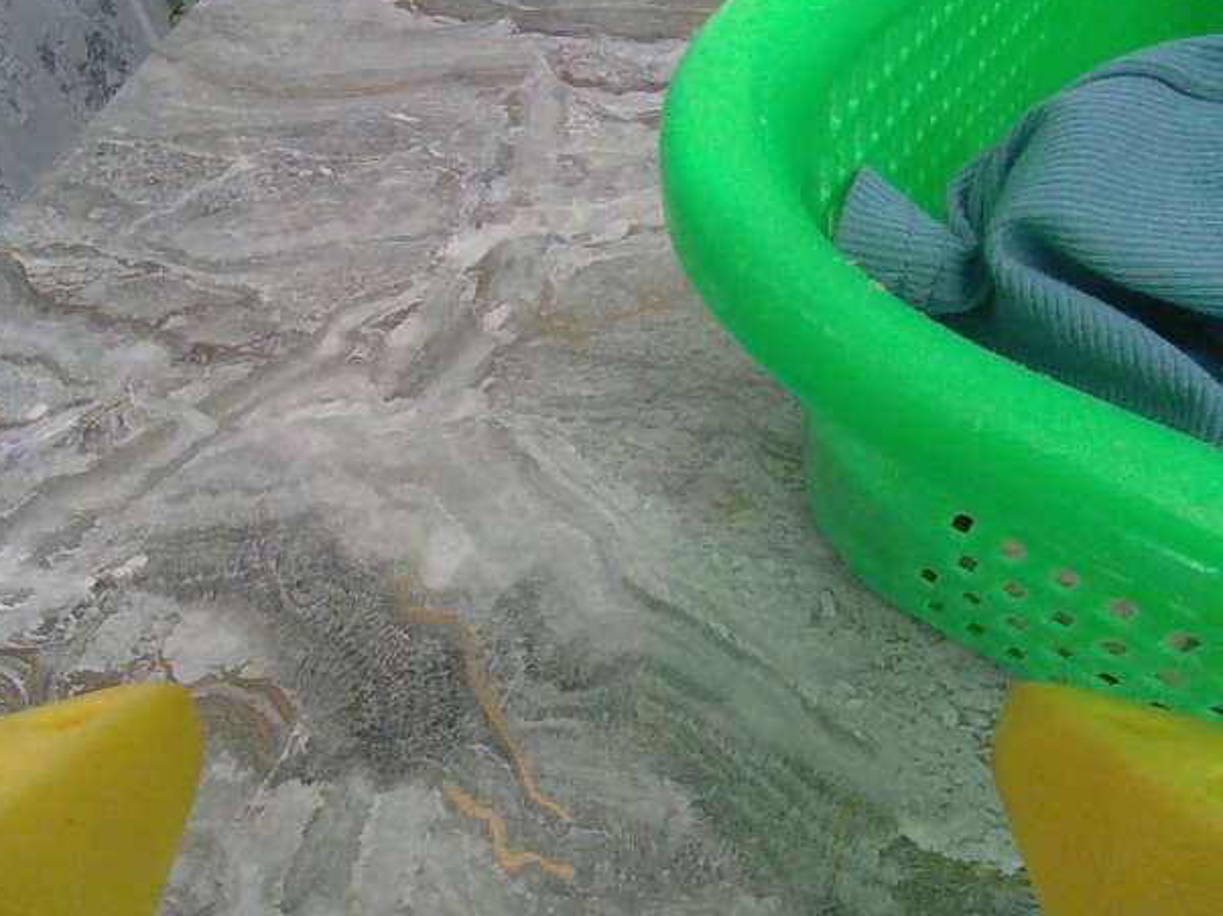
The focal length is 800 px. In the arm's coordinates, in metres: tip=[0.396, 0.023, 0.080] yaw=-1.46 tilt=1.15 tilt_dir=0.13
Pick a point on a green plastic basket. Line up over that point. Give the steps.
Green plastic basket: pixel (775, 287)
Where the gripper would land: (607, 853)
Offset right in the image ~ 0.023 m
Offset up in the image ~ 0.043 m
Image right, in the arm's axes = (cos(yaw), sin(yaw)) = (cos(-1.46), sin(-1.46)) = (0.111, -0.994)
Image up, in the arm's axes = (-sin(yaw), cos(yaw)) = (0.994, 0.111)
Move = offset right * image right + offset up * image up = 0.023 * (0.111, -0.994) + 0.043 * (0.994, 0.111) = (0.045, -0.018) m
Target = tip + move = (0.396, 0.023) + (0.045, -0.018) = (0.441, 0.005) m
Distance to move = sqrt(0.045**2 + (-0.018)**2) = 0.048 m
Lined up before moving (within 0.02 m)? 0.048 >= 0.02, so no
